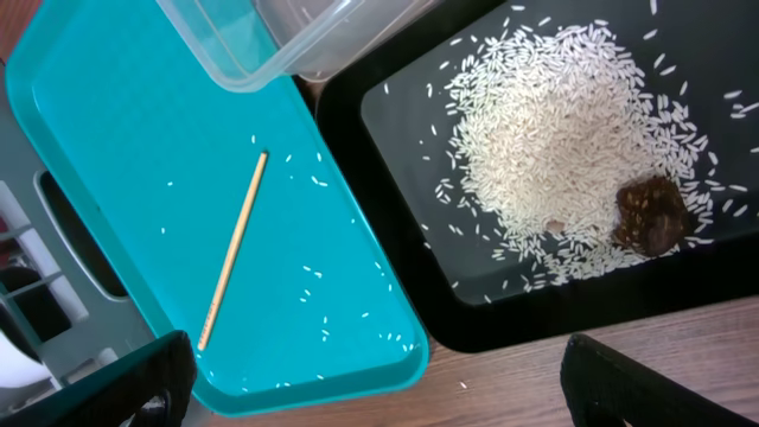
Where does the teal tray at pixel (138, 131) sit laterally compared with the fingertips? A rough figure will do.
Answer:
left 21 cm
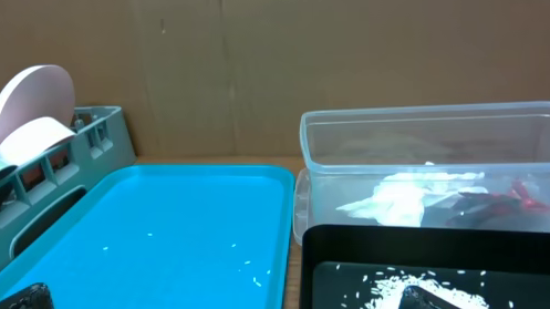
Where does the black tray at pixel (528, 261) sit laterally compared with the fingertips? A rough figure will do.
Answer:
right 27 cm
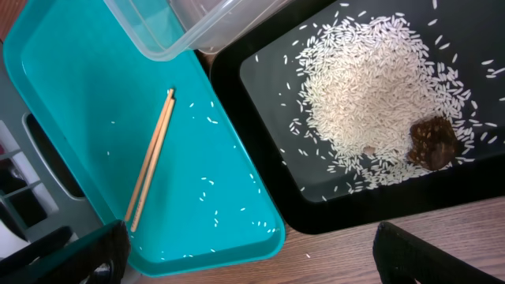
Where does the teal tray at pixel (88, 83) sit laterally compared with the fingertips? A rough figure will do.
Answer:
left 22 cm
